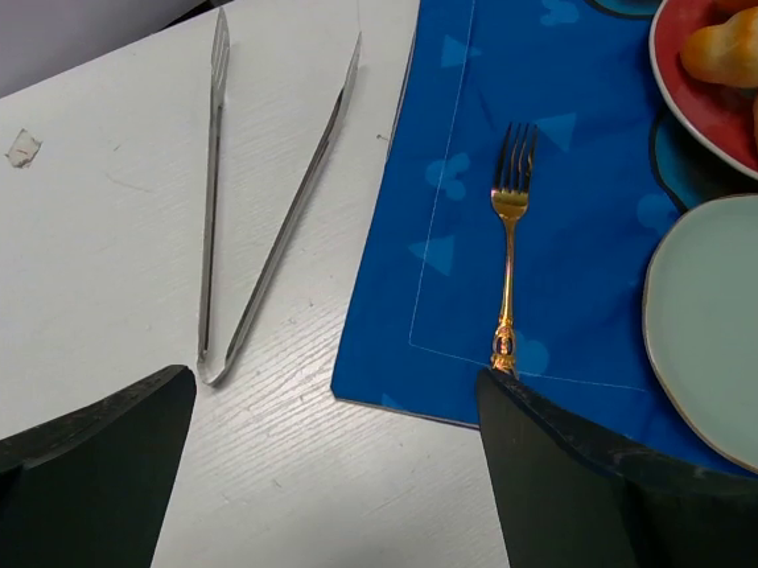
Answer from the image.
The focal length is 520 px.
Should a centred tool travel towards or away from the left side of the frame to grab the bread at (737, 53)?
away from
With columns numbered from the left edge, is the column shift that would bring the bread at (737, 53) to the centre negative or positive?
negative
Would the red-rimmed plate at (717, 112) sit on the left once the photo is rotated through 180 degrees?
yes
